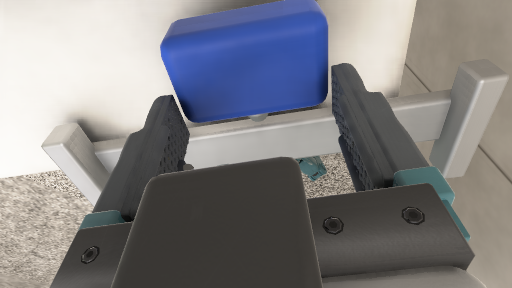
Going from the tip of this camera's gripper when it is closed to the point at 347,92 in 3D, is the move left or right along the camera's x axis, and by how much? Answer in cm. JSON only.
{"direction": "right", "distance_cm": 3.9}

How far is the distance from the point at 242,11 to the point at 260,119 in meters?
0.059

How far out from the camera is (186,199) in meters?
0.053

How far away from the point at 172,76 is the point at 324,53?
2.88 inches

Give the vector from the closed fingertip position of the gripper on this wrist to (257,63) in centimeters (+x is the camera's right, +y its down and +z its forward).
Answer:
(0.1, -1.5, -2.0)

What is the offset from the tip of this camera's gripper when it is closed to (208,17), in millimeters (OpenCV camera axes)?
(-23, -40, -13)

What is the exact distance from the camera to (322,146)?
226 millimetres

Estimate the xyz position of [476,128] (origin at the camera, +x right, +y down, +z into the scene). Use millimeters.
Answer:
(147, -10, 195)

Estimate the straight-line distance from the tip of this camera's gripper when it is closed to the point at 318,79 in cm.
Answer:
3.5

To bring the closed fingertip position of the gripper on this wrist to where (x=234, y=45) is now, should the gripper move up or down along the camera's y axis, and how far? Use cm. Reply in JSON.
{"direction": "up", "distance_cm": 2.2}

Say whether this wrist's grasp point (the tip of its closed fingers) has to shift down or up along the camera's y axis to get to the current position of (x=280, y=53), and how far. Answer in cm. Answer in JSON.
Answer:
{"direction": "up", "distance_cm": 1.9}

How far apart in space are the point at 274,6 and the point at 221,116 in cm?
6.0

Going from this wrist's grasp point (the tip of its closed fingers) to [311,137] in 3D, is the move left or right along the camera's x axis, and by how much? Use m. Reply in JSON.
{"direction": "right", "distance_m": 0.042}

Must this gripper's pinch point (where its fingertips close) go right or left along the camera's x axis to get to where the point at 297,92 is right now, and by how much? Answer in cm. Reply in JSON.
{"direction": "right", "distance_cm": 2.2}

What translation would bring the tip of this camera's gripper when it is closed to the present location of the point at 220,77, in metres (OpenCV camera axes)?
(-0.016, -0.010, -0.016)

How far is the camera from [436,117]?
21.0 cm

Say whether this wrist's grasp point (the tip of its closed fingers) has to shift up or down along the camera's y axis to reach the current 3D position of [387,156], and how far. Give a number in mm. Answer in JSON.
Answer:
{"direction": "down", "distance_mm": 26}

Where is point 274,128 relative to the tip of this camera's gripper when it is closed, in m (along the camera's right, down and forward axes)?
(0.014, 0.011, 0.056)

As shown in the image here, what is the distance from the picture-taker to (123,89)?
0.668 ft

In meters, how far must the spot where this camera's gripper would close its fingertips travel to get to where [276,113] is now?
0.066
